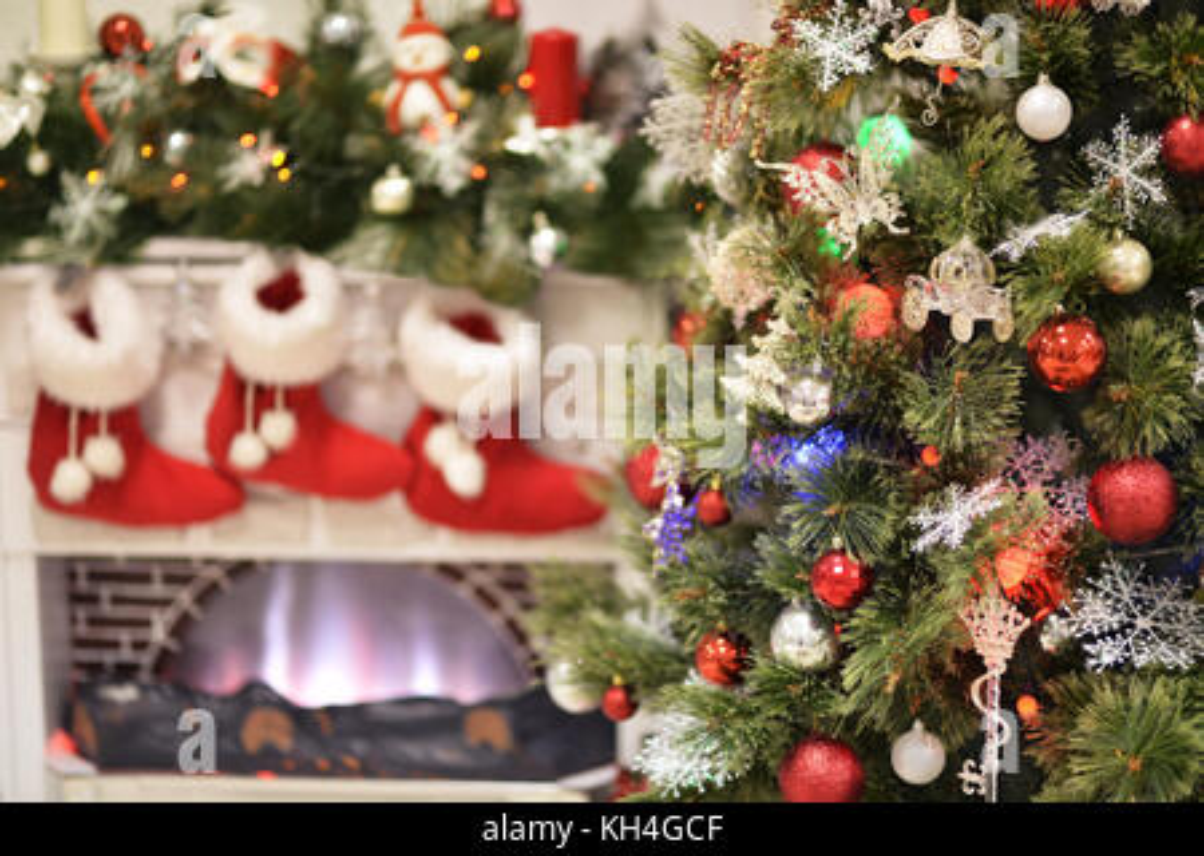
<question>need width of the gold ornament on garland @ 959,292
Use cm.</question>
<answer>Looks like 7.5 centimetres.</answer>
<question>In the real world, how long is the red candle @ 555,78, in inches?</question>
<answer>Roughly 3.9 inches at its longest.</answer>
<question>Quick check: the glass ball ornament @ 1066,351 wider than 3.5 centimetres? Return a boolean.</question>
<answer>True</answer>
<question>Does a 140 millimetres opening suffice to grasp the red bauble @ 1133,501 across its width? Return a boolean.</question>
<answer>True</answer>
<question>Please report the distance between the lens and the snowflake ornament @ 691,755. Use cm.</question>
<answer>147.1 centimetres from the camera.</answer>
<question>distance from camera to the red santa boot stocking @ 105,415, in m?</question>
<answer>Roughly 2.029 metres from the viewpoint.</answer>
